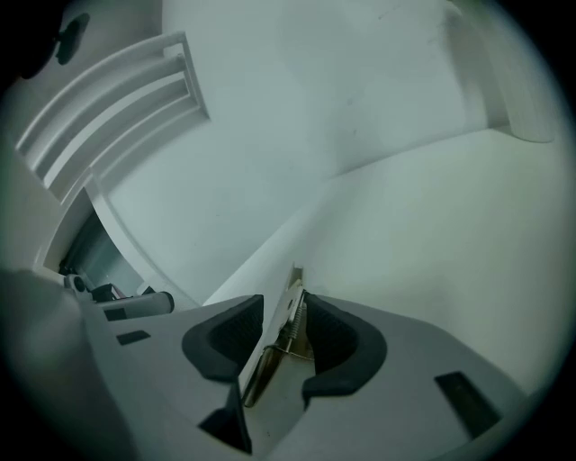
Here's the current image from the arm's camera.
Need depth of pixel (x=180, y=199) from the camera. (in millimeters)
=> The depth is 736 millimeters.
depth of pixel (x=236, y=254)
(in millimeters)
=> It's about 889 millimeters away.
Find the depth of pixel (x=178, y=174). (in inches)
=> Close to 28.5 inches.
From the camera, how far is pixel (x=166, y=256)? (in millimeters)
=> Estimated at 694 millimeters.
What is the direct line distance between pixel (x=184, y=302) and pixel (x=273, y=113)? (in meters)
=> About 1.200 meters, straight-line.
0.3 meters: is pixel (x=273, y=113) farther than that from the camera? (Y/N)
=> Y
